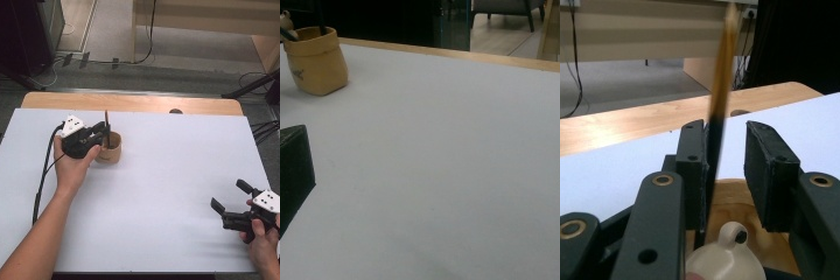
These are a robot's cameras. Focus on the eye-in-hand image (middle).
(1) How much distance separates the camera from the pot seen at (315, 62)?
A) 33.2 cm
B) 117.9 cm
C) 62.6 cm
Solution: A
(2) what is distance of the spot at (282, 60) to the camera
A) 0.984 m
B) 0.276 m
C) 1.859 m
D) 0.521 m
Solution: D
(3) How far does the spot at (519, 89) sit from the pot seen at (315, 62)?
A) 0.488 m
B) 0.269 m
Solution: B
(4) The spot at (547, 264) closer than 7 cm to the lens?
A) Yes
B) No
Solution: B
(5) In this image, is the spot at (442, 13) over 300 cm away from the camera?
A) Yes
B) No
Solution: B
